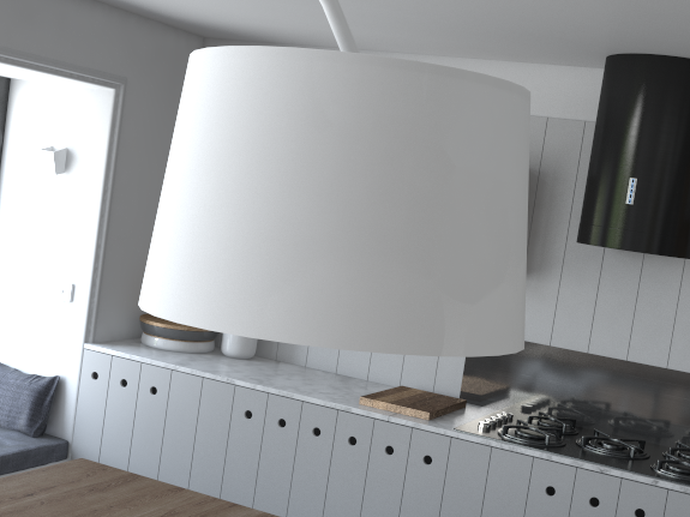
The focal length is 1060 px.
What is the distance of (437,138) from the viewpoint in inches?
41.5

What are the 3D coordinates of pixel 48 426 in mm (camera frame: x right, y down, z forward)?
(-1281, 728, 4606)

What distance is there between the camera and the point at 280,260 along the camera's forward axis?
1038 millimetres

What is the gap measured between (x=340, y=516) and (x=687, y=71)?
6.64ft

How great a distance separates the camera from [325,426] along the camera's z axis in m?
3.99

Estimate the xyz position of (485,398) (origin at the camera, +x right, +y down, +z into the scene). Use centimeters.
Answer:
(57, 57, 431)

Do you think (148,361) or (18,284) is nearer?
(148,361)

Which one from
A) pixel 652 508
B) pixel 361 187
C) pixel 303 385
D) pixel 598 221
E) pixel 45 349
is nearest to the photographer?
pixel 361 187

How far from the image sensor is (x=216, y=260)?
107cm

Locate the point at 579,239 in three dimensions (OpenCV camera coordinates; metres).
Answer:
(0.85, -0.07, 3.83)

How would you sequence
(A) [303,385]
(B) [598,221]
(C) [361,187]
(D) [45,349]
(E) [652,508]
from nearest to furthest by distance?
1. (C) [361,187]
2. (E) [652,508]
3. (B) [598,221]
4. (A) [303,385]
5. (D) [45,349]

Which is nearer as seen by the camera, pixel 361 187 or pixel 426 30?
pixel 361 187

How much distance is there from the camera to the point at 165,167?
4.82m

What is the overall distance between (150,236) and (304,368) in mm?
927

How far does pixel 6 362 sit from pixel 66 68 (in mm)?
1387

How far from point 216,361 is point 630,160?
1.92 m

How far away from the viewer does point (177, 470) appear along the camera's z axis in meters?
4.30

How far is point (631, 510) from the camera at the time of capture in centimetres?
348

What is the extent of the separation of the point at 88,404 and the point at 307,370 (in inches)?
37.0

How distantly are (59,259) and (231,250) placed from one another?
12.1 feet

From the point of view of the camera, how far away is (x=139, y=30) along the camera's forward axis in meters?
4.52

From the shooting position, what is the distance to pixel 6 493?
96.4 inches

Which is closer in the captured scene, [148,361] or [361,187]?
[361,187]
